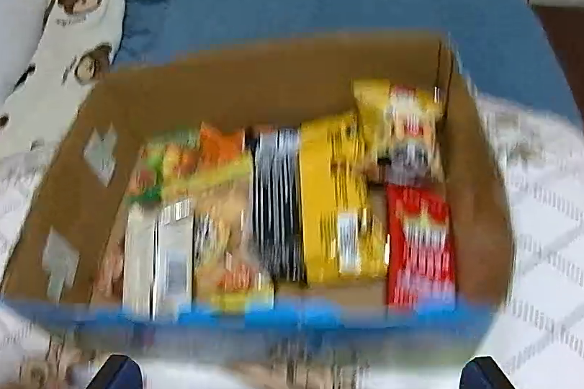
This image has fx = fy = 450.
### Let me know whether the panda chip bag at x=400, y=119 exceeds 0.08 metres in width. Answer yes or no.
no

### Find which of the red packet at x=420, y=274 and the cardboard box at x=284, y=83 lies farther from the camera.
The cardboard box is deeper.

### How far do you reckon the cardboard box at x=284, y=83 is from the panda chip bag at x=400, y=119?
Somewhere around 0.105 metres.

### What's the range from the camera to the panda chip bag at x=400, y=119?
About 0.327 metres from the camera.

